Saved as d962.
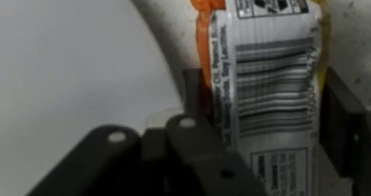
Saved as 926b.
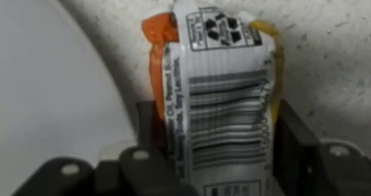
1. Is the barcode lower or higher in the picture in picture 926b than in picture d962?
Lower
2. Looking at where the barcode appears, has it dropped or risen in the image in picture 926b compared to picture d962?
Dropped
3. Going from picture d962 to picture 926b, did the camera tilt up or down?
Up
